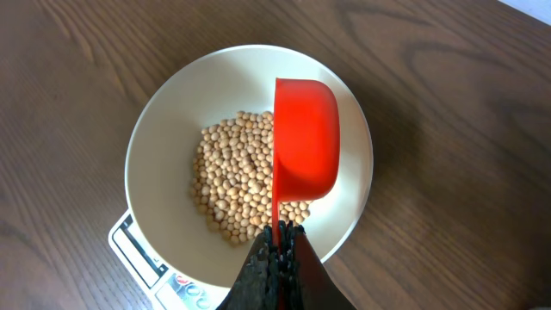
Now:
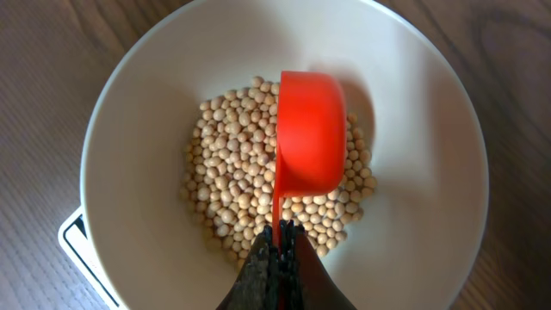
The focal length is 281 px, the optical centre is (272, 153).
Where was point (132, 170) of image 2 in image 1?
[156, 171]
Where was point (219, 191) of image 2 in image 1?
[216, 187]
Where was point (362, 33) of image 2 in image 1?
[292, 69]
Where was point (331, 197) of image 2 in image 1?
hidden
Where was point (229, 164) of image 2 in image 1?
[223, 169]
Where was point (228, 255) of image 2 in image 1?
[224, 233]
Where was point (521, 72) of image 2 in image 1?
[448, 84]
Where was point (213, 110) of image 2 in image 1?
[210, 133]
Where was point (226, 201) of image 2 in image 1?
[221, 193]
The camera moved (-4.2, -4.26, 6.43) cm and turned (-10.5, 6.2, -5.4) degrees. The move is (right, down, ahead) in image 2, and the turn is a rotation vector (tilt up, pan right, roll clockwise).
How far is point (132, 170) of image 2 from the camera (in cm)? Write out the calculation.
In image 1: (156, 171)
Lens distortion: small
Corrected for the turn = (156, 171) rotated by (10.5, -6.2, 5.4) degrees = (119, 106)
Parallax in y = 106 - 170 = -64 px
Pixels from centre = 106 - 153 = -47 px
Depth = (focal length * move down - pixels from centre * move ahead) / parallax = (281 * (-4.26) - (-47) * 6.43) / (-64) = (-1197.06 - (-302.21)) / (-64) = -894.85 / (-64) = 14.0 cm
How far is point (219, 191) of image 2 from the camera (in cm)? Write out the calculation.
In image 1: (216, 187)
Lens distortion: small
Corrected for the turn = (216, 187) rotated by (10.5, -6.2, 5.4) degrees = (183, 129)
Parallax in y = 129 - 191 = -62 px
Pixels from centre = 129 - 153 = -24 px
Depth = (focal length * move down - pixels from centre * move ahead) / parallax = (281 * (-4.26) - (-24) * 6.43) / (-62) = (-1197.06 - (-154.32)) / (-62) = -1042.74 / (-62) = 16.8 cm
